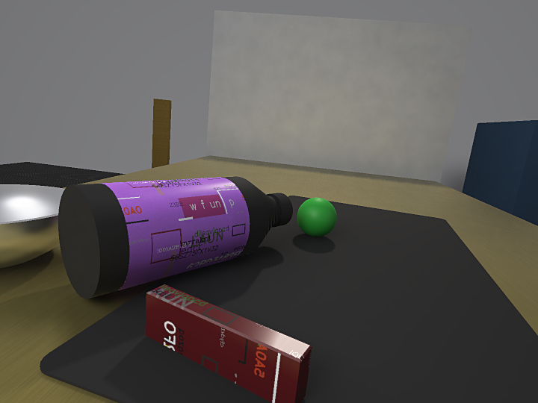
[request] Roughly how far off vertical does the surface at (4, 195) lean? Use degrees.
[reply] 13 deg.
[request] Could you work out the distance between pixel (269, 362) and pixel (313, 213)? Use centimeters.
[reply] 21 cm.
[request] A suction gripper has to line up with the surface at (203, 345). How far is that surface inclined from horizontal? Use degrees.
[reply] 90 deg.
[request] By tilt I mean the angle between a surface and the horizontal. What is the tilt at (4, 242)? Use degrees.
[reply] 68 deg.
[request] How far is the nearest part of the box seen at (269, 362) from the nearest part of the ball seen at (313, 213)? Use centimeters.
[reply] 18 cm.
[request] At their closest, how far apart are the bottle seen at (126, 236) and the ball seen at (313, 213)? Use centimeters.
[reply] 3 cm.
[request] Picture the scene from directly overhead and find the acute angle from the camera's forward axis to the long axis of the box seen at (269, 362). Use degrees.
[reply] 61 deg.
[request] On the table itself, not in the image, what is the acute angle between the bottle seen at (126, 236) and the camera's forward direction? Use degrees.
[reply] 42 deg.
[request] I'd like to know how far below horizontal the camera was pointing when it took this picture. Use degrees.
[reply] 12 deg.
